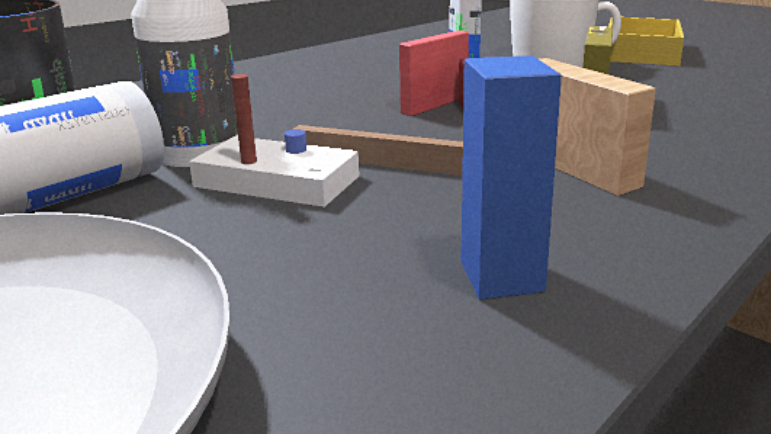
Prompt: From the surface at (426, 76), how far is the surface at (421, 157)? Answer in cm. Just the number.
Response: 14.0

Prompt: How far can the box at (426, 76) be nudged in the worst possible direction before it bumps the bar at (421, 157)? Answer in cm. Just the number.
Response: 10.4

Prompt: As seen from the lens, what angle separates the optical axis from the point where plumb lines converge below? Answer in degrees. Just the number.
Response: 63

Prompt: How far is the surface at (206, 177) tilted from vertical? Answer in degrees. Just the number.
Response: 0

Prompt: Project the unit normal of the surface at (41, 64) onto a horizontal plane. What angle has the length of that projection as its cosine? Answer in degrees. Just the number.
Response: 2

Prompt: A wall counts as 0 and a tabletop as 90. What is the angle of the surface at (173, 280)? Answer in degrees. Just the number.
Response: 54

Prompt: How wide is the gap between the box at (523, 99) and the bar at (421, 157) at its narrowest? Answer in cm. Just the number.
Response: 10.9

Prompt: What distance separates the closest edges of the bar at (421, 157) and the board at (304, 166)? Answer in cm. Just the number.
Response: 2.0

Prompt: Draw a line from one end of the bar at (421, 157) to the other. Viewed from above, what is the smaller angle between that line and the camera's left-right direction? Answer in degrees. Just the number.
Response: 21

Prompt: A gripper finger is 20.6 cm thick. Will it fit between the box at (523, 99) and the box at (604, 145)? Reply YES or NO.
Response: NO

